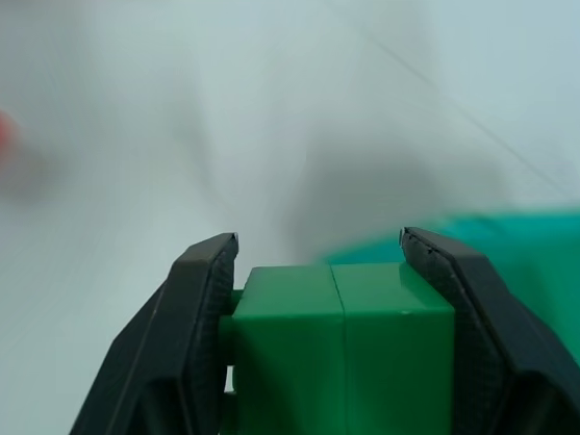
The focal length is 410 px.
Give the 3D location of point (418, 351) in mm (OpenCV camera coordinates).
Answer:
(22, 23, 71)

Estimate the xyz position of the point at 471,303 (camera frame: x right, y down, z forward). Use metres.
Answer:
(0.030, 0.014, 0.068)

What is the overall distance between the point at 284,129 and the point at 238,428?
208 millimetres

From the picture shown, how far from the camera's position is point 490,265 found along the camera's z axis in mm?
76

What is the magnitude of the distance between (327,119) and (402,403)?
0.224 metres

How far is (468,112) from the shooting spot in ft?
1.043

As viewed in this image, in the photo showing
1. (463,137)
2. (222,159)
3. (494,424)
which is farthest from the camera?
(463,137)

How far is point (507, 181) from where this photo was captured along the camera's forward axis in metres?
0.309

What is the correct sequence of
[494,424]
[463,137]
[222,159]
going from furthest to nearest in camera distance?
1. [463,137]
2. [222,159]
3. [494,424]

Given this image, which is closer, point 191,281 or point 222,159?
point 191,281

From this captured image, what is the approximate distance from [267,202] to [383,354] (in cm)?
17.5

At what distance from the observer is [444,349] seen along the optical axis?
0.071 m

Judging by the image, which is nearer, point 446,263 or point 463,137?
point 446,263

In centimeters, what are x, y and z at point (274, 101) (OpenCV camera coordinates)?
(-1.0, -7.5, 26.3)

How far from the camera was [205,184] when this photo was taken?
23.1cm

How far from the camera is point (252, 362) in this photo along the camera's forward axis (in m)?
0.072

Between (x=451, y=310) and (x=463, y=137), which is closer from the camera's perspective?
(x=451, y=310)

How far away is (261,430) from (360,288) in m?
0.032

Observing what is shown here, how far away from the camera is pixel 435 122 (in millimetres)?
304

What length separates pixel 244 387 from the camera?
73mm

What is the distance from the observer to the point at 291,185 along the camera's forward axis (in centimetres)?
24.9

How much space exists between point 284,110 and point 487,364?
0.741 ft

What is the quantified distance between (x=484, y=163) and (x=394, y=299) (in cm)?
27.1
